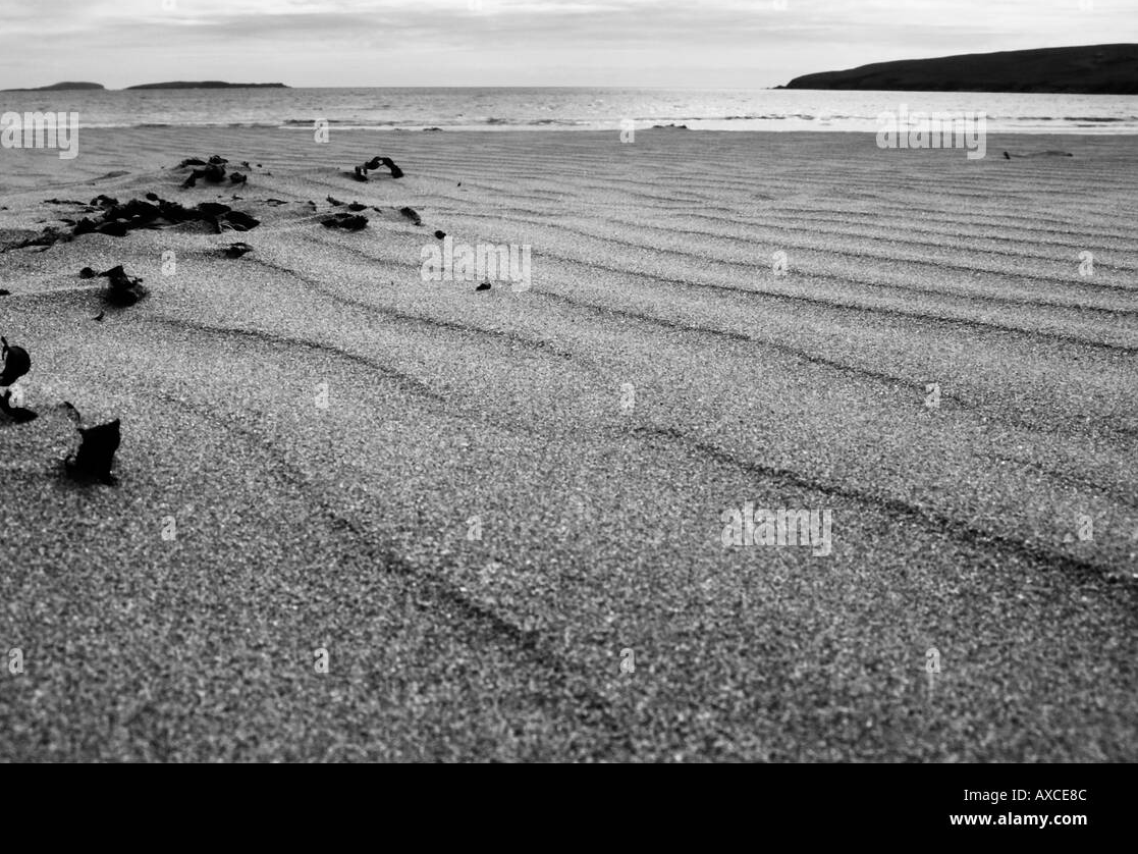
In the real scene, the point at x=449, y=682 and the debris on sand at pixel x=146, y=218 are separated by 1055 mm, point to point.
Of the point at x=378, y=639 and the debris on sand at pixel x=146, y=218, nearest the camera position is the point at x=378, y=639.
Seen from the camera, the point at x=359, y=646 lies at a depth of 734 mm.
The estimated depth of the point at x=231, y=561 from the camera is 794 mm.
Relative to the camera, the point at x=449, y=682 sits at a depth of 715 mm.
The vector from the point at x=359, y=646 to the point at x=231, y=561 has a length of 120 mm.
